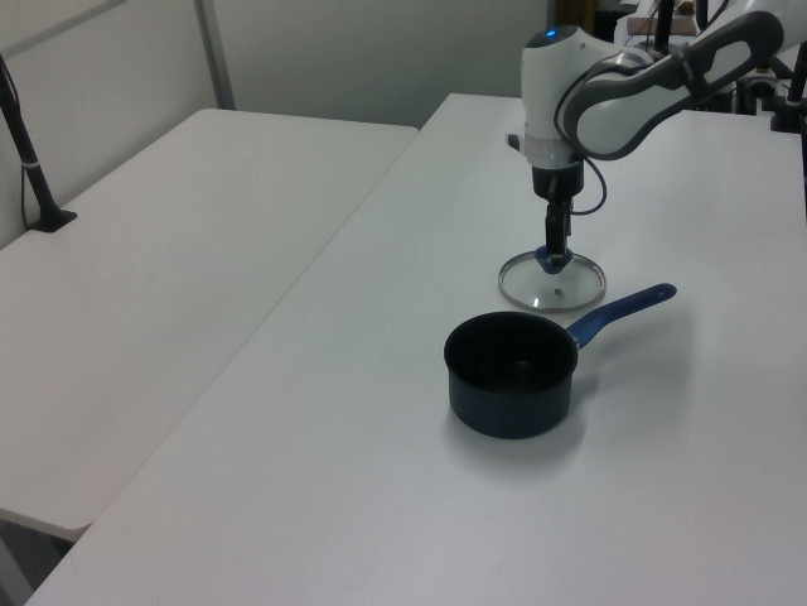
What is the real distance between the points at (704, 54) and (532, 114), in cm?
24.9
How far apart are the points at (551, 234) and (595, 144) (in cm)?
20.1
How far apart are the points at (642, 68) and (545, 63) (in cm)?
12.2
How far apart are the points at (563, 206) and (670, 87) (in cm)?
27.1
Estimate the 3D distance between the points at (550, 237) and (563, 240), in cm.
1.8
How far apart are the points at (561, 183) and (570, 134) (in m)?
0.141
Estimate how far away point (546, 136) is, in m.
1.057
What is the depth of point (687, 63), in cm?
87.1
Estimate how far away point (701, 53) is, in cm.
86.3
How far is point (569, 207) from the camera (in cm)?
114.6
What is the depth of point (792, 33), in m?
0.846
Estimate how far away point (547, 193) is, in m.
1.119
